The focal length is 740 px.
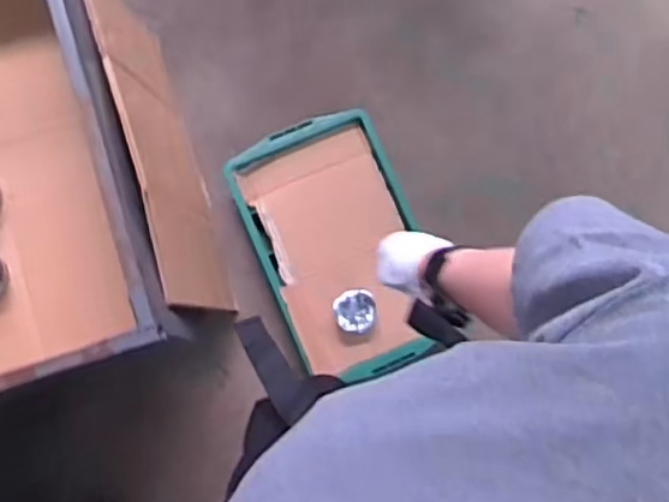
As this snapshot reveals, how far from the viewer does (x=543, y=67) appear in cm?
169.7

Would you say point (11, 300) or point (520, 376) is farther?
point (11, 300)

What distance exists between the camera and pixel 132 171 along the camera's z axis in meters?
1.232

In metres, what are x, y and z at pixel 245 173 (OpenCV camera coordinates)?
(-0.181, -0.158, 1.505)

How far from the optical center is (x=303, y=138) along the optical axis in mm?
1520

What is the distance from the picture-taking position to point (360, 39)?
1.692m

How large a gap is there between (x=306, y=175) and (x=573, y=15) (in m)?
0.739

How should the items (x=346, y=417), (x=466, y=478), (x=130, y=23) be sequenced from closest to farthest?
(x=466, y=478), (x=346, y=417), (x=130, y=23)

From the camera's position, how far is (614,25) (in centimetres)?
166.9

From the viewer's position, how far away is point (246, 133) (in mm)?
1698

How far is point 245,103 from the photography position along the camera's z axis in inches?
67.00

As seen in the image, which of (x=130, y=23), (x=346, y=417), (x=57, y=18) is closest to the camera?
(x=346, y=417)

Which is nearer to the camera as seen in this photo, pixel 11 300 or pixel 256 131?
pixel 11 300

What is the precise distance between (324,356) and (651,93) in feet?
3.107

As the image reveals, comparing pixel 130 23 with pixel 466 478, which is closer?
pixel 466 478

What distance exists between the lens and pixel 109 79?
1246 mm

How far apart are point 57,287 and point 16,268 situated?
67mm

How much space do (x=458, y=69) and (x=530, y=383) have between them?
4.917ft

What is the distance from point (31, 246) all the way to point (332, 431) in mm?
948

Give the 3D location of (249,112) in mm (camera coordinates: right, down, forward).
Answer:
(-196, -319, 1701)

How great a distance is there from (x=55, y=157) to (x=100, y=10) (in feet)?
0.987

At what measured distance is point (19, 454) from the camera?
1345 millimetres

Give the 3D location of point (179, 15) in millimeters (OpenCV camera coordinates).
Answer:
(-348, -530, 1660)
